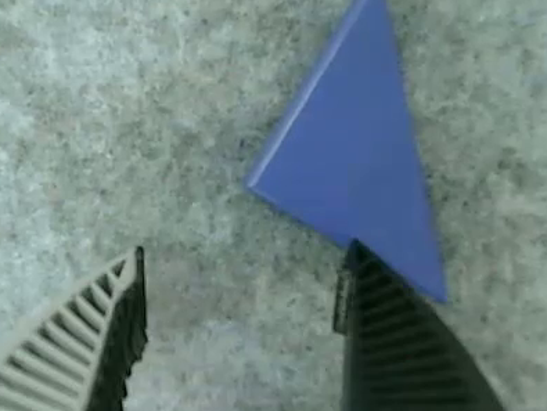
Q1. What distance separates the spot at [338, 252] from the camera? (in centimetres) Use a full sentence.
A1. The estimated depth of the spot at [338, 252] from the camera is 13.6 cm.

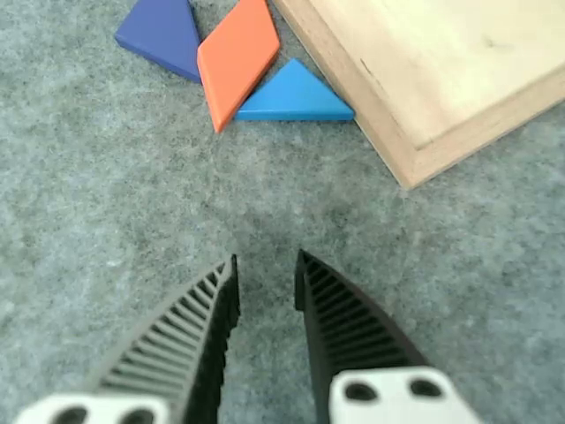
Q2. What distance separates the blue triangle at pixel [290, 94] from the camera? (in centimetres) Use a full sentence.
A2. The estimated depth of the blue triangle at pixel [290, 94] from the camera is 15.5 cm.

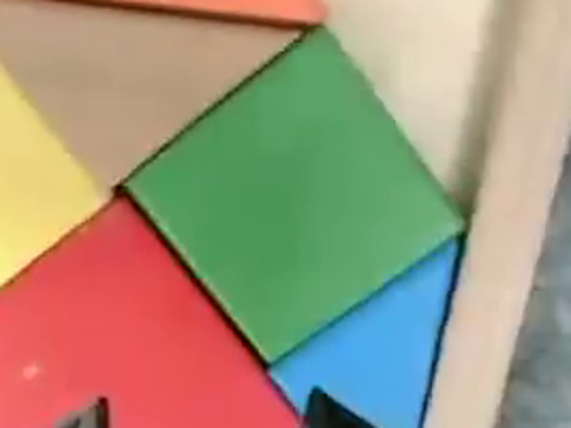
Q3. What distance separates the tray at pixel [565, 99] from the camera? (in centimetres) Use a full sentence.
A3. The estimated depth of the tray at pixel [565, 99] from the camera is 13.7 cm.

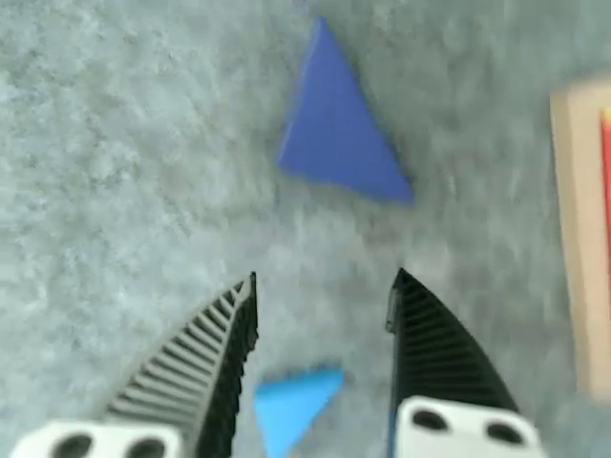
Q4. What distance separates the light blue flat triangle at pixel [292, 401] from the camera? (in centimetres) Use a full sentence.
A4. The estimated depth of the light blue flat triangle at pixel [292, 401] from the camera is 16.1 cm.

